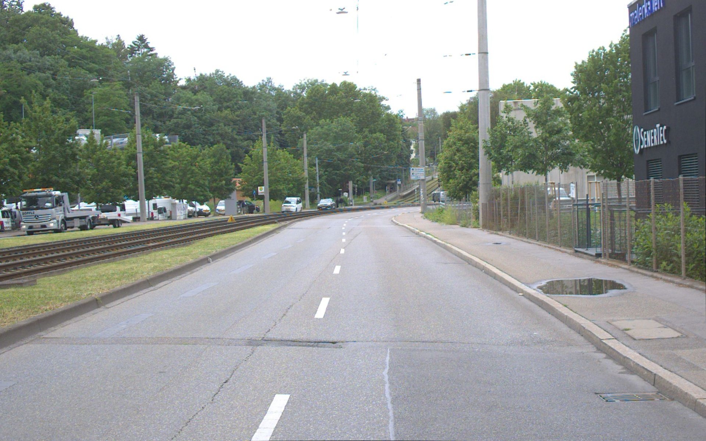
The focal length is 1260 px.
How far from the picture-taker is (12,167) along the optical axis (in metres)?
78.5

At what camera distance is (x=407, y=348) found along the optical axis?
1315 cm

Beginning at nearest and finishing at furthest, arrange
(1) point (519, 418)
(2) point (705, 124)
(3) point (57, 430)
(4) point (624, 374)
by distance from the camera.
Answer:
(3) point (57, 430) < (1) point (519, 418) < (4) point (624, 374) < (2) point (705, 124)

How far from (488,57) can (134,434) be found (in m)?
49.5

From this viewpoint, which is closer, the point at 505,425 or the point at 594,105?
the point at 505,425

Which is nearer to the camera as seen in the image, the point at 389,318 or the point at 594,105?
the point at 389,318

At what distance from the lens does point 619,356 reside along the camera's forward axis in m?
12.5

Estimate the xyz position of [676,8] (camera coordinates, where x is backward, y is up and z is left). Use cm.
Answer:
(-3561, 582, -921)

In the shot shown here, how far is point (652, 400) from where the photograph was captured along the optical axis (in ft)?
32.8

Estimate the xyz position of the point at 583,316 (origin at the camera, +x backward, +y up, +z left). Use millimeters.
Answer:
(-15413, -1225, -2842)

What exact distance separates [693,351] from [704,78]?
22.6 meters

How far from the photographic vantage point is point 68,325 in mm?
14911

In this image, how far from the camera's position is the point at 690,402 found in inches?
373

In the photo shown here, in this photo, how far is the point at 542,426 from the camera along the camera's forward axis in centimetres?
862

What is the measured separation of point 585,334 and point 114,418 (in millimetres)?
7128

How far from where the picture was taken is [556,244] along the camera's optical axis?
1316 inches

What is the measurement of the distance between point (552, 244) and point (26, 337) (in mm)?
22440

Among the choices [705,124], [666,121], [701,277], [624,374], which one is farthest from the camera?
[666,121]

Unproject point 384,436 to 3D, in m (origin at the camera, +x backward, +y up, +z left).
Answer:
(-8.21, -1.43, -0.22)

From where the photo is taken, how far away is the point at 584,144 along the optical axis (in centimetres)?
4776

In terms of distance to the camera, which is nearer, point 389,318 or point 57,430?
point 57,430

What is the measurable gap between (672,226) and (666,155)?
16.2 metres

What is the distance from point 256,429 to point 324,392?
5.90ft
